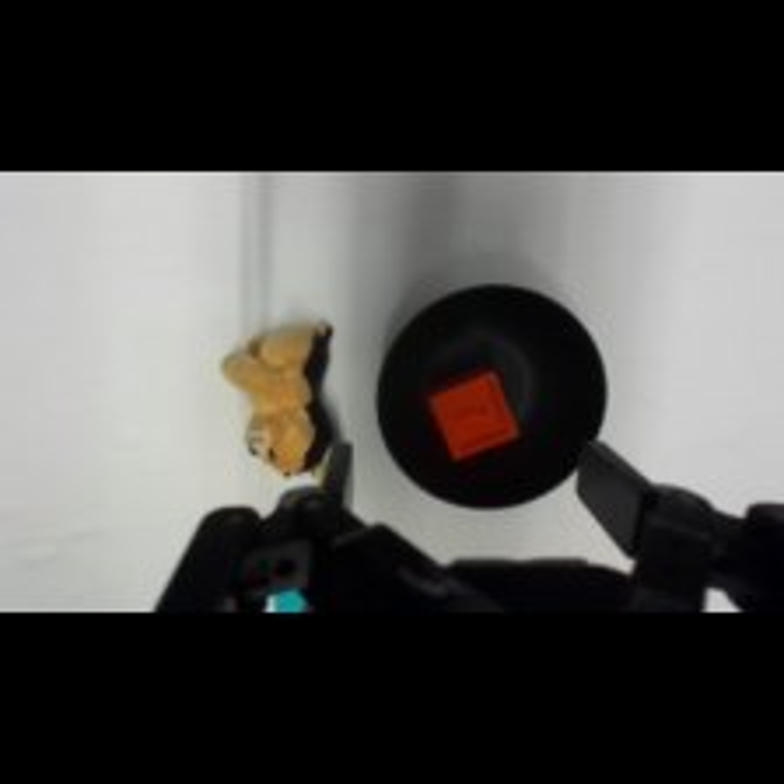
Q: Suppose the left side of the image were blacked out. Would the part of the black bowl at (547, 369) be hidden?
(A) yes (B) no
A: B
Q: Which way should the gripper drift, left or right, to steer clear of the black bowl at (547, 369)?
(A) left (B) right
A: A
